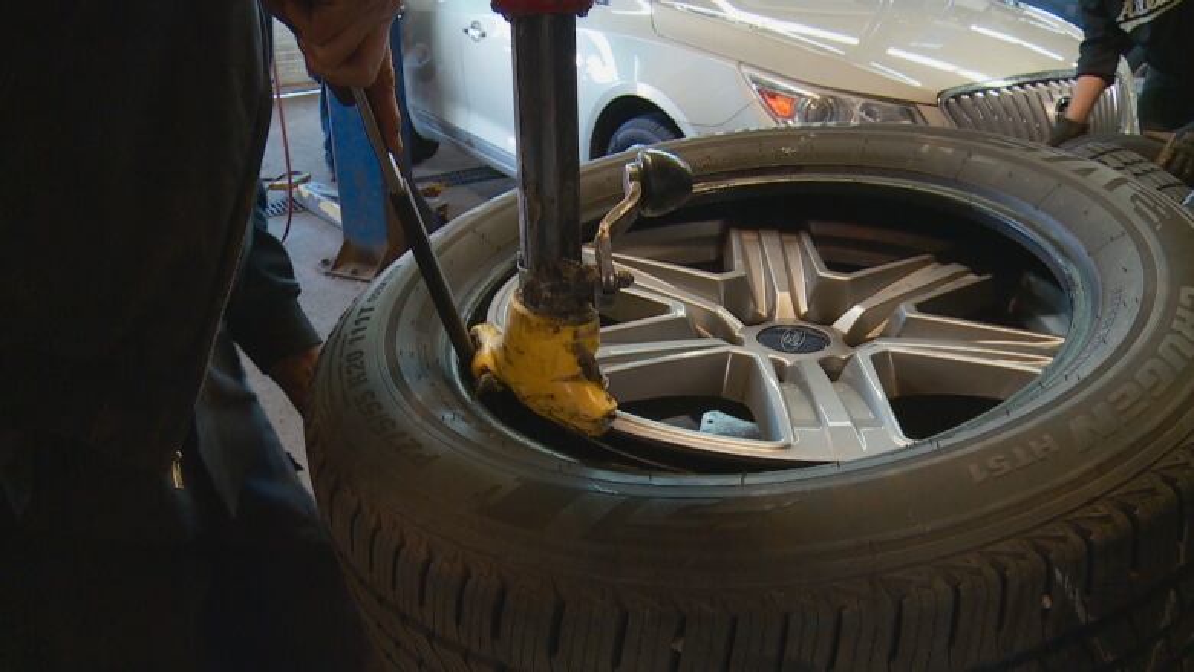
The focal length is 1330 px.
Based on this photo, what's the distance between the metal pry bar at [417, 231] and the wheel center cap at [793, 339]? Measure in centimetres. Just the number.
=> 44.9
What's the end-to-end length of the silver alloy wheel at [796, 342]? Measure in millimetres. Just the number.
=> 553
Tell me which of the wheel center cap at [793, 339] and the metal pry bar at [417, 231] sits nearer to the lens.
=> metal pry bar
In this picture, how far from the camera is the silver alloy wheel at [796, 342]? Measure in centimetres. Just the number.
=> 131.4
